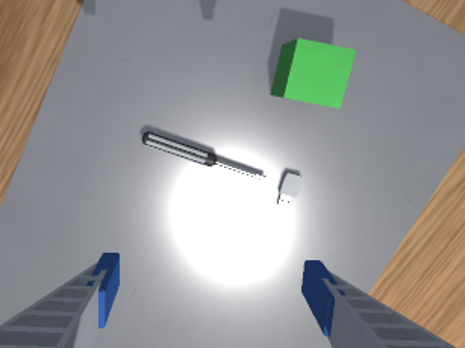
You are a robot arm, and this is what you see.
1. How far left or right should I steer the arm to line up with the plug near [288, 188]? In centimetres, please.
right by 8.1 cm
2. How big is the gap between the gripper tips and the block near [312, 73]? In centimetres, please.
approx. 18.1 cm
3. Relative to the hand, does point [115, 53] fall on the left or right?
left
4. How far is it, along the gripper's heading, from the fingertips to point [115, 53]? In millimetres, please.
approx. 188 mm
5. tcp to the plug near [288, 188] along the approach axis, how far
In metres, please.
approx. 0.180 m
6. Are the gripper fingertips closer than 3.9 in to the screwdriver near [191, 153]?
no
